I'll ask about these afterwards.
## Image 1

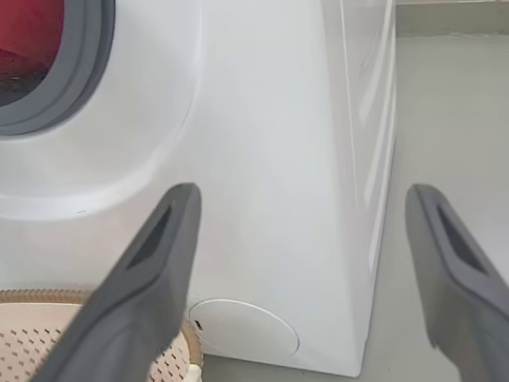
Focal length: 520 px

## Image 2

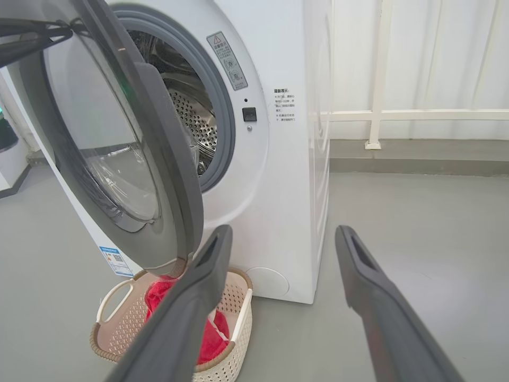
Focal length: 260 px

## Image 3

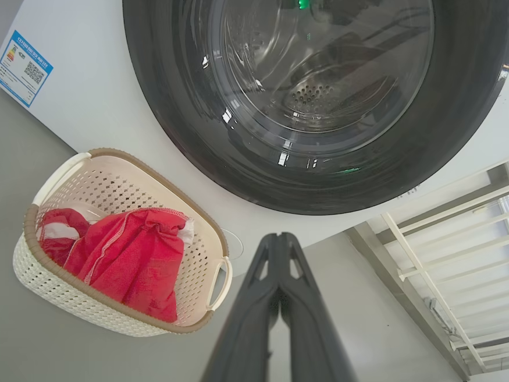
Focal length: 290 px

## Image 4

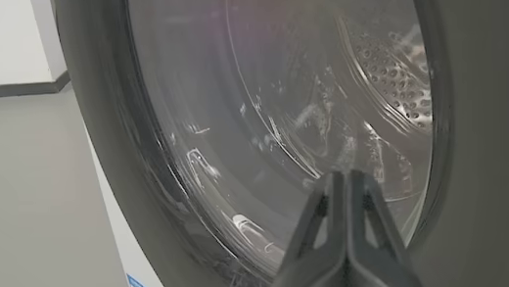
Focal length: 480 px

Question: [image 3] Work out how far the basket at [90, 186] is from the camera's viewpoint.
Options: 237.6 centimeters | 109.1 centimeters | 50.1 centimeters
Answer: 50.1 centimeters

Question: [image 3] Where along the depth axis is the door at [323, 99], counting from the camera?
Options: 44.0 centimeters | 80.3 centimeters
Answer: 44.0 centimeters

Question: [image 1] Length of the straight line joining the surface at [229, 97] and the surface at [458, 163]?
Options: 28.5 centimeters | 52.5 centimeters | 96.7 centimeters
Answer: 52.5 centimeters

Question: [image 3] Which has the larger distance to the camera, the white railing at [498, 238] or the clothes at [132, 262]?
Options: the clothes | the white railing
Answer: the white railing

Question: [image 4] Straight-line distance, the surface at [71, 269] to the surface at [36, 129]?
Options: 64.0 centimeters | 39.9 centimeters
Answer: 64.0 centimeters

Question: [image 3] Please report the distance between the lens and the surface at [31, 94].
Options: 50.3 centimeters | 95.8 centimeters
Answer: 50.3 centimeters

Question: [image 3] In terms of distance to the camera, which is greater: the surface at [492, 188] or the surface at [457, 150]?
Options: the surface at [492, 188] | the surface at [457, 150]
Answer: the surface at [492, 188]

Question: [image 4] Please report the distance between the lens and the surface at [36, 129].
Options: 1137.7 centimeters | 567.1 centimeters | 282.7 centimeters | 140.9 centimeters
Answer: 140.9 centimeters

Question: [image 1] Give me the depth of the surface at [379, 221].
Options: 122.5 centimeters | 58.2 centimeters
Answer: 58.2 centimeters

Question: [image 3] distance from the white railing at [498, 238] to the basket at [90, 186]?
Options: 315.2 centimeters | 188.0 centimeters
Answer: 188.0 centimeters

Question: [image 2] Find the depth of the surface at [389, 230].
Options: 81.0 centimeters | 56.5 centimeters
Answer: 81.0 centimeters

